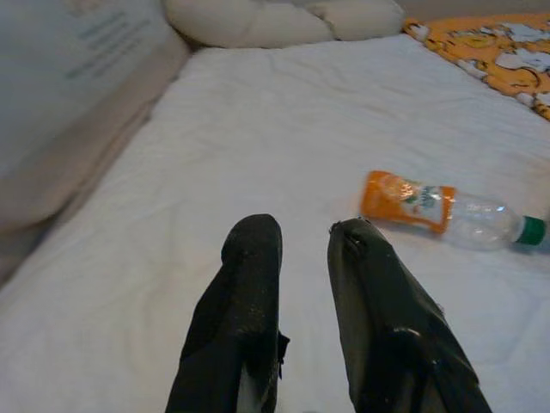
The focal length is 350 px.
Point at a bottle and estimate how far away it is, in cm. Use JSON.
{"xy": [437, 209], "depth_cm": 37.3}
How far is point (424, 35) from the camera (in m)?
1.007
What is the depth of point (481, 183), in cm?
46.9
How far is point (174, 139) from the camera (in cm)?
62.1
